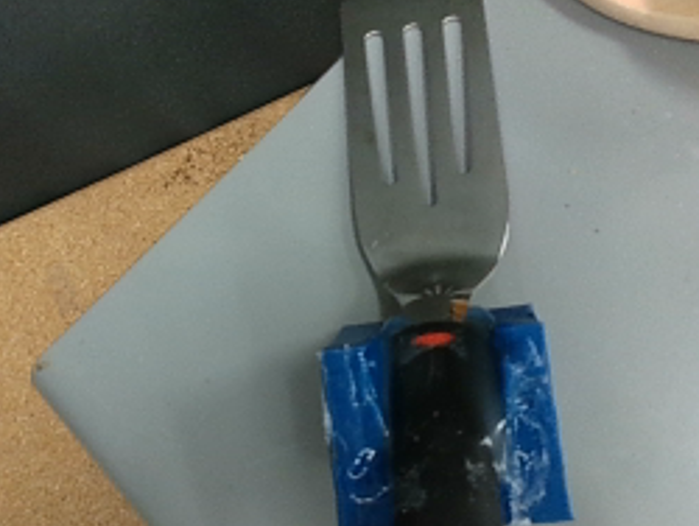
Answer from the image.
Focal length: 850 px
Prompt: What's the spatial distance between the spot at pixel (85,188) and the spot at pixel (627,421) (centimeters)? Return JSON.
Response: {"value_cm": 41.5}

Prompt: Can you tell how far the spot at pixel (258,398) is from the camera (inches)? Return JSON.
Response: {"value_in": 9.3}

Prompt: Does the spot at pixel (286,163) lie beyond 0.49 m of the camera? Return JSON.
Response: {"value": false}

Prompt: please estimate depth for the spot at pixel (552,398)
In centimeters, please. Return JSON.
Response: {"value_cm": 17.7}

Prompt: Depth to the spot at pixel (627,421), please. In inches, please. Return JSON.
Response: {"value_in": 8.5}

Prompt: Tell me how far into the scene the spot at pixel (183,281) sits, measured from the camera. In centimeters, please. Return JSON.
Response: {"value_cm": 24.7}

